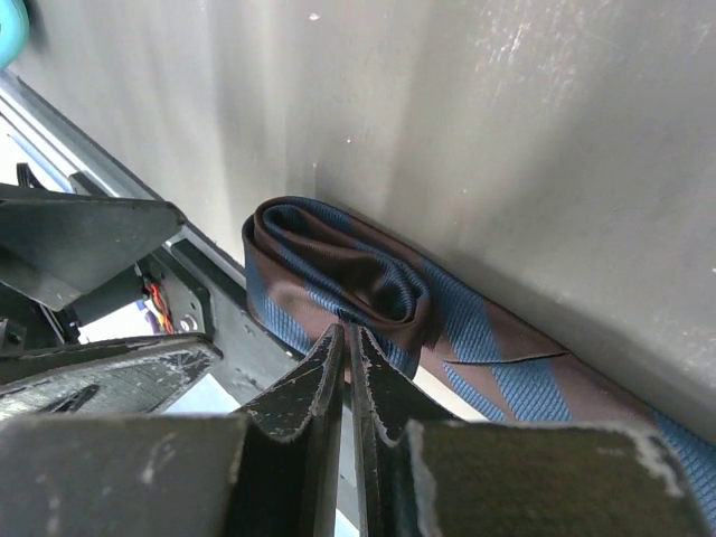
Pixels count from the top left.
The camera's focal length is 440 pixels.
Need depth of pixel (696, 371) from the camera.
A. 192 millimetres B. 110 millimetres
B
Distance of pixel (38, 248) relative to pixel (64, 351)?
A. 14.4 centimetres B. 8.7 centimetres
B
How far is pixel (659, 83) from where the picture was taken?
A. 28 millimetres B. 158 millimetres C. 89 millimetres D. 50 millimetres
C
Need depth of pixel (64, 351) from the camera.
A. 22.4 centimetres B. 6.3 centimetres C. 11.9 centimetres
C
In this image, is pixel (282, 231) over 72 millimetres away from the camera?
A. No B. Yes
B
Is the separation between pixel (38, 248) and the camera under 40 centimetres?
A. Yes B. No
A
